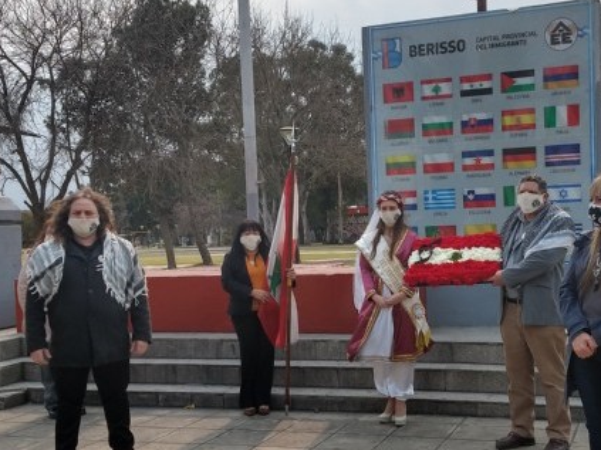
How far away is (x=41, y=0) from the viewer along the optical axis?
71.8 ft

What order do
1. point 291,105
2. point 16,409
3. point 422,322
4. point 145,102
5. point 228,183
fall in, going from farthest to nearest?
point 228,183 > point 291,105 > point 145,102 > point 16,409 > point 422,322

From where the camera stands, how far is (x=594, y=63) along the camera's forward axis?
7814 millimetres

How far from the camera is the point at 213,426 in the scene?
6.84 m

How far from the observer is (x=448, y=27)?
27.7ft

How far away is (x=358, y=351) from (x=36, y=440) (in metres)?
2.69

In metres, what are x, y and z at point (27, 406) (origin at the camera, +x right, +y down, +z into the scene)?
(-2.62, 1.76, 8.08)

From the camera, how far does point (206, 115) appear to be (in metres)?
28.4

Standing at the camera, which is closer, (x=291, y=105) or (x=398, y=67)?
(x=398, y=67)

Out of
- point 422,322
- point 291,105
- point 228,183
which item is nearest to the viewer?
point 422,322

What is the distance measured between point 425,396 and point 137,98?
19441 mm

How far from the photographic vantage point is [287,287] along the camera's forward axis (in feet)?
23.2

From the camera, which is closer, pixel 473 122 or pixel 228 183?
pixel 473 122

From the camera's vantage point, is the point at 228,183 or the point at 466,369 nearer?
the point at 466,369

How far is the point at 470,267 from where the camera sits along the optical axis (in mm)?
6300

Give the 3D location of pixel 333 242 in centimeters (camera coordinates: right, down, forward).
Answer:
(232, 119, 5615)

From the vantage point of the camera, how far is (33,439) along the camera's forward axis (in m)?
6.75

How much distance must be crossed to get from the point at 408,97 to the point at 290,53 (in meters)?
23.6

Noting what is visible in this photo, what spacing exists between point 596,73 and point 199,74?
2108 centimetres

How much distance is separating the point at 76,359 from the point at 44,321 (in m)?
0.33

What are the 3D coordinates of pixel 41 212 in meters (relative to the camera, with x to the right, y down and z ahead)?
(-6.80, -0.34, 22.14)

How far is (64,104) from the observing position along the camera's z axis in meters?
22.8

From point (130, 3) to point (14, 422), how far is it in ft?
62.8
